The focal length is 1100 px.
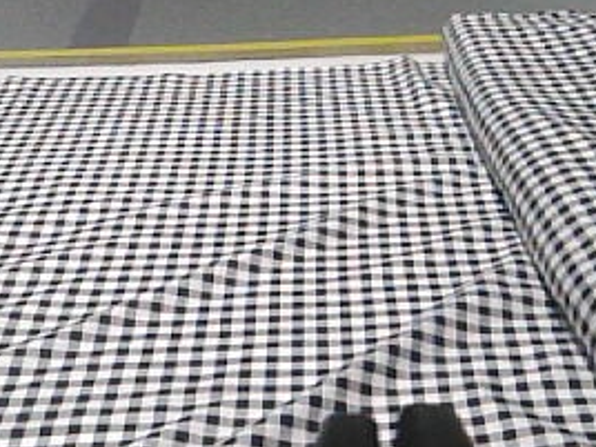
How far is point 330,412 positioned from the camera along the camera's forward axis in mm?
834

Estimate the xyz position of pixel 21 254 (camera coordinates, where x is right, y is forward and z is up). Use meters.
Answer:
(-0.267, 1.093, -0.030)

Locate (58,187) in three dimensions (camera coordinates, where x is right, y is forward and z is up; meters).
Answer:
(-0.258, 1.220, 0.039)

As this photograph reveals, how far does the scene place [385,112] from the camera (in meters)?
1.355

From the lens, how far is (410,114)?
4.403ft

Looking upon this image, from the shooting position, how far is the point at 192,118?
138.0cm

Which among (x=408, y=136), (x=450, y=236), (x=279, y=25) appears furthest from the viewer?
(x=279, y=25)

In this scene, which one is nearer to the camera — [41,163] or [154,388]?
[154,388]

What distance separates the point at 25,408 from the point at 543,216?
0.472m

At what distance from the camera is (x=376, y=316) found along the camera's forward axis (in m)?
0.947

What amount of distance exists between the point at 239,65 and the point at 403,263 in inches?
23.75

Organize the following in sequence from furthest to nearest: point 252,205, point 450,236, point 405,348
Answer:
point 252,205 → point 450,236 → point 405,348

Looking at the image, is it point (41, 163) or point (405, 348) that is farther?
point (41, 163)

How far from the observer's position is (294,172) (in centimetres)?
121.6

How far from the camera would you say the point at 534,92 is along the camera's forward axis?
3.933 ft

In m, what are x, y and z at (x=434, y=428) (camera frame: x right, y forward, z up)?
(0.014, 0.109, -0.020)

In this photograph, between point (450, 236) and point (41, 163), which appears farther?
point (41, 163)

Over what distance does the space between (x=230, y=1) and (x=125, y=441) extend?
2866 millimetres

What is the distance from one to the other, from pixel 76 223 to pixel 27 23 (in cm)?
247.3

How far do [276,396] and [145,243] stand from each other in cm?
29.4

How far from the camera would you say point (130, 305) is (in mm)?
994

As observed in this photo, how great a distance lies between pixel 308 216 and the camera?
112.0 centimetres

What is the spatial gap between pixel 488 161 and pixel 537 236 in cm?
20.0
